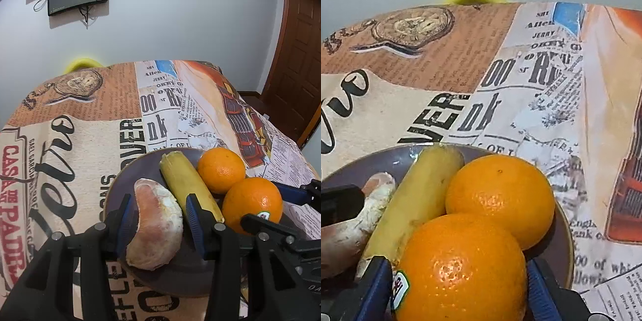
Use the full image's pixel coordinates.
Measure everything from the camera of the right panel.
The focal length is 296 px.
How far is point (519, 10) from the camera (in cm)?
39.8
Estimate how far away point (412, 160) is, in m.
0.232
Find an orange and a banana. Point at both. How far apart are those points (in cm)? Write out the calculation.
Orange: pixel (501, 197), depth ≈ 15.0 cm
Banana: pixel (418, 192), depth ≈ 17.7 cm
Gap across the image ≈ 4.6 cm
Depth gap = 17.7 - 15.0 = 2.7 cm
Straight-line distance = sqrt(gap across the image^2 + depth gap^2) = sqrt(4.6^2 + 2.7^2) = 5.3 cm
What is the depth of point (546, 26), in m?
0.345
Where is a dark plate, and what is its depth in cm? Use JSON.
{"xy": [342, 177], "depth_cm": 22.5}
